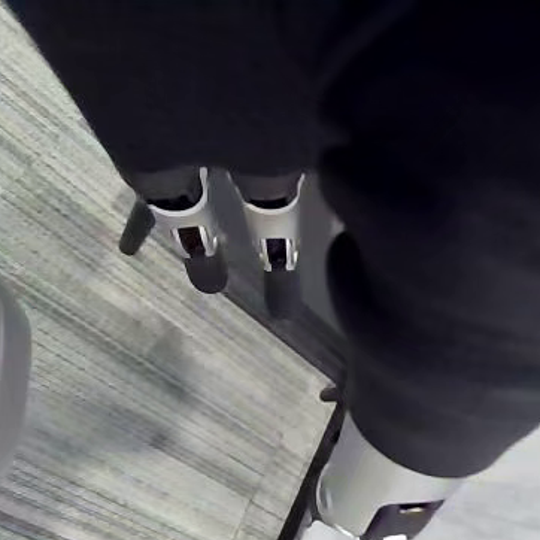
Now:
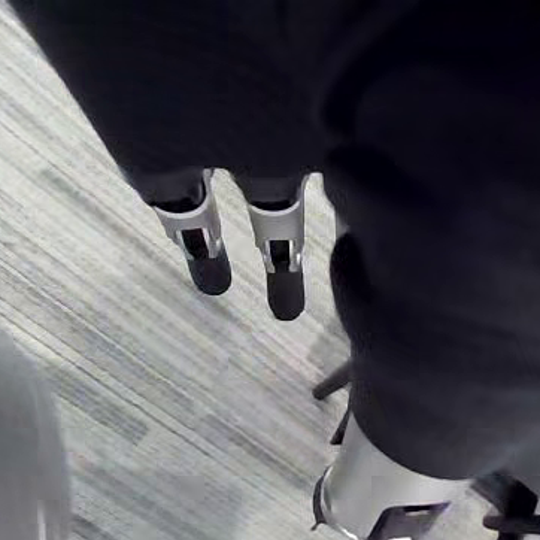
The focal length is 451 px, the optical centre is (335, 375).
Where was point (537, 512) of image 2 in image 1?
hidden
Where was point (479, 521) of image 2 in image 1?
[316, 394]
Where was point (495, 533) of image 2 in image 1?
[333, 405]
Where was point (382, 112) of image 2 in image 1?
on the gripper
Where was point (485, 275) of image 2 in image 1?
on the gripper
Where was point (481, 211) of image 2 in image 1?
on the gripper
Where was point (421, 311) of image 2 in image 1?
on the gripper
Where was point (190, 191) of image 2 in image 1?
on the gripper
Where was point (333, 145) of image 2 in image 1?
on the gripper
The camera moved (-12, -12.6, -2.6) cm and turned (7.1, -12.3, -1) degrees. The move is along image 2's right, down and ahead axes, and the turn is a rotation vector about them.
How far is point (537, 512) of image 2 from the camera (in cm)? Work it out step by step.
Match in image 1: hidden, so can't triangulate
Estimated depth ≈ 74.2 cm
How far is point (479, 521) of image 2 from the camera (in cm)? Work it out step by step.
Match in image 1: (316, 394)
Lens distortion: small
Corrected for the turn = (316, 394) rotated by (-7.1, 12.3, 1) degrees = (413, 452)
Shift in y = 452 - 521 = -69 px
Pixels from centre = 452 - 375 = 77 px
Depth = (focal length · move down - pixels from centre · move ahead) / shift = (451 · (-12.6) - 77 · (-2.6)) / (-69) = (-5682.6 - (-200.2)) / (-69) = -5482.4 / (-69) = 79.5 cm
